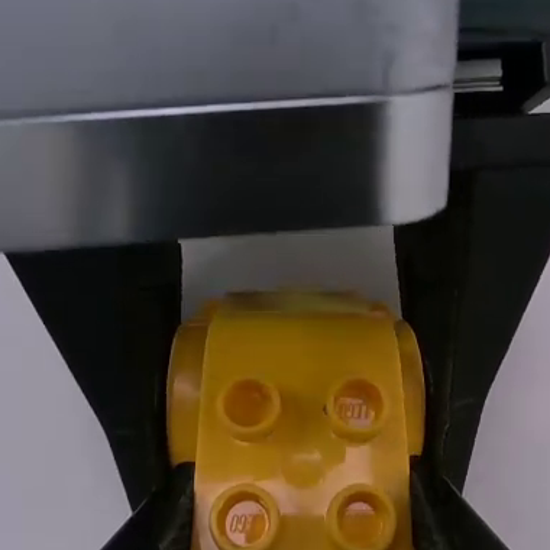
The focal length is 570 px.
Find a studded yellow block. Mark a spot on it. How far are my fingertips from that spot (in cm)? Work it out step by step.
Where the fingertips would meet: at (305, 492), depth ~ 9.5 cm
Studded yellow block: at (303, 511), depth ~ 8.3 cm
Ahead = object depth - fingertip depth = 8.3 - 9.5 = -1.2 cm
Right of the fingertips ~ 0.0 cm
Down from the fingertips ~ -0.1 cm
Total distance = sqrt(ahead**2 + right**2 + down**2) = sqrt((-1.2)**2 + 0.0**2 + (-0.1)**2) = 1.2 cm
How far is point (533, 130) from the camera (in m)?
0.089
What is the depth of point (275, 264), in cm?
17.3
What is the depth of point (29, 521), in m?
0.135
